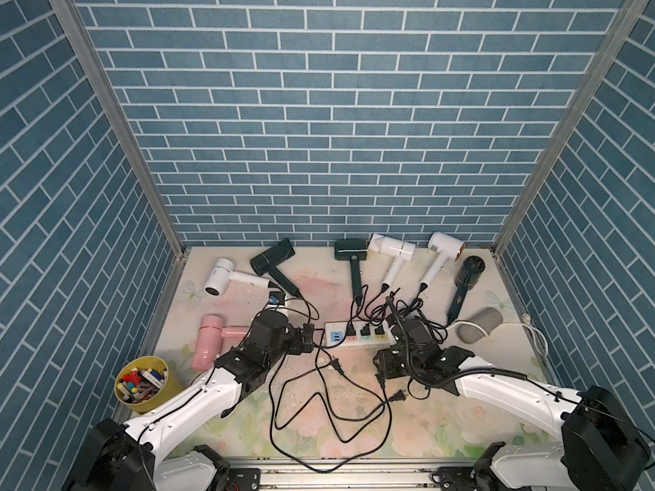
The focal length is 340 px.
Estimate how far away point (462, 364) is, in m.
0.60
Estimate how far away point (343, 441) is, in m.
0.81
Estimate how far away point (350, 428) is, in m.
0.84
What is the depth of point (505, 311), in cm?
106.9
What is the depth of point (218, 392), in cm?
54.2
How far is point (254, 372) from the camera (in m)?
0.60
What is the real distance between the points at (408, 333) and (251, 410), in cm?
47.4
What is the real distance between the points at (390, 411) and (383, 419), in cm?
2.8
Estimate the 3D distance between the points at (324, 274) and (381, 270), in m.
0.20
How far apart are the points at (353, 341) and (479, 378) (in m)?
0.43
